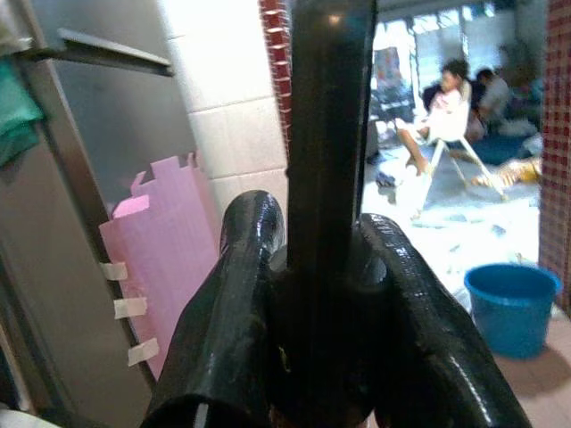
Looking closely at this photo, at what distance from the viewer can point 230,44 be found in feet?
3.469

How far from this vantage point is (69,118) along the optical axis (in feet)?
1.987

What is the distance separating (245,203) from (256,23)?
1.077m

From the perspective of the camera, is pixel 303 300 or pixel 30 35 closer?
pixel 303 300

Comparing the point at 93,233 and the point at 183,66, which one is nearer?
the point at 93,233

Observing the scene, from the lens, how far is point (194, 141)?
116.6 cm

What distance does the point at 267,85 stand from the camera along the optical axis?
1.085 m

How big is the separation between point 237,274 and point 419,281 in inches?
1.30

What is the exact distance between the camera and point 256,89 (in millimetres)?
1093

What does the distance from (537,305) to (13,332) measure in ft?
4.173

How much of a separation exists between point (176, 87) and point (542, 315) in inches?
49.78

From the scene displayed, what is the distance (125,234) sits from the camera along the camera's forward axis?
685 millimetres

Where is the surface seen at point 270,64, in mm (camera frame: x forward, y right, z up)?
(1061, -48, 432)

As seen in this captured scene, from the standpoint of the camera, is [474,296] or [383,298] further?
[474,296]

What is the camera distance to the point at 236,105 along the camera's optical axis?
1116mm

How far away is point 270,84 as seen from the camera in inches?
42.65

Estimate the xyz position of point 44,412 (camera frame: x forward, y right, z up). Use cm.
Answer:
(75.7, -50.5, -41.7)

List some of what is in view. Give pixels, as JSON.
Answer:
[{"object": "chair", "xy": [453, 123]}, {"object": "dark handle", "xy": [326, 135]}]
